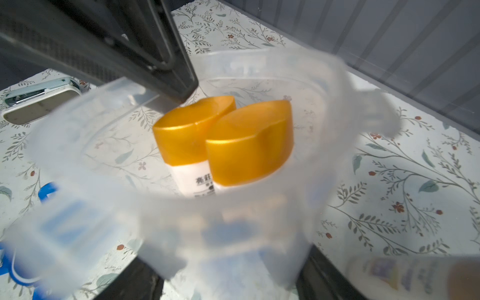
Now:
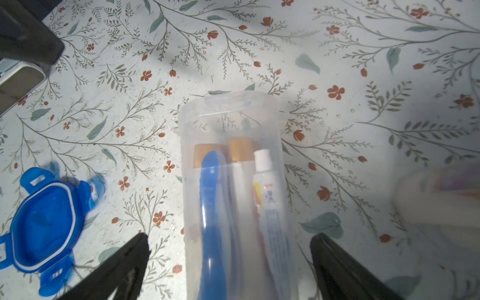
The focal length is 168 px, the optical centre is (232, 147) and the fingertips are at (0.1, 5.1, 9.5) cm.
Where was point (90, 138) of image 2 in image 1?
[116, 162]
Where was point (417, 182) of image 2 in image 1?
[361, 264]
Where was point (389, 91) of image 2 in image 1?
[351, 187]
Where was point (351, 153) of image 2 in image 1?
[321, 229]
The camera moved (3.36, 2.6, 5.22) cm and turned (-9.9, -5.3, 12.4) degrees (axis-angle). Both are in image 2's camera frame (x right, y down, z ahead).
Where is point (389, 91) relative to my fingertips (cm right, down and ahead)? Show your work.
In image 1: (351, 187)
Lens distortion: small, but non-square pixels can throw off triangulation
Estimated depth ≈ 17.0 cm
Right of the camera ≈ 16.0 cm
Down from the camera ≈ -5.3 cm
From the fingertips = (right, down, depth) − fingertips = (16.0, -5.3, 17.0) − (0.1, 5.1, 9.5) = (15.9, -10.4, 7.5) cm
Between the fingers? no
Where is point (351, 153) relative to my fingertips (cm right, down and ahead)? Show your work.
In image 1: (321, 229)
Lens distortion: small, but non-square pixels can throw off triangulation
Estimated depth ≈ 15.9 cm
Right of the camera = (x − centre x) × depth ÷ focal length = (351 − 232) × 15.9 ÷ 168 = 11.3 cm
Down from the camera = (y − centre y) × depth ÷ focal length = (153 − 147) × 15.9 ÷ 168 = 0.6 cm
From the fingertips = (right, down, depth) − fingertips = (11.3, 0.6, 15.9) − (0.1, 5.1, 9.5) = (11.2, -4.5, 6.4) cm
Between the fingers? no
